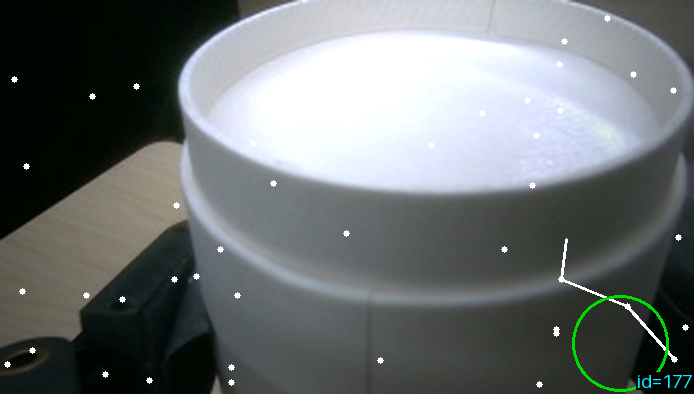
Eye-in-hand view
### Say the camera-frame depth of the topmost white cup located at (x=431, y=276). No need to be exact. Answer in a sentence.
The distance from the camera to the topmost white cup located at (x=431, y=276) is 0.05 m.

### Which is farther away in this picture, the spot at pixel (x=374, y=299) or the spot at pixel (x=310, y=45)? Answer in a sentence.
When the spot at pixel (x=374, y=299) and the spot at pixel (x=310, y=45) are compared by camera distance, the farther is the spot at pixel (x=310, y=45).

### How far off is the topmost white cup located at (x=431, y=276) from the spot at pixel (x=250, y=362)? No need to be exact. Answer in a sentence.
The topmost white cup located at (x=431, y=276) lies at a distance from the spot at pixel (x=250, y=362) of about 0.03 m.

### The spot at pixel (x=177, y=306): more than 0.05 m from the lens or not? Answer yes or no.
yes

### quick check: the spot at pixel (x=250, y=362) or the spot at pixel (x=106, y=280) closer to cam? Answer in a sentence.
In the depth comparison of the spot at pixel (x=250, y=362) and the spot at pixel (x=106, y=280), the closer one is the spot at pixel (x=250, y=362).

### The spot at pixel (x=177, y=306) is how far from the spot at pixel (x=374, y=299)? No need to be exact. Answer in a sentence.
From the spot at pixel (x=374, y=299) to the spot at pixel (x=177, y=306) it is 0.04 m.

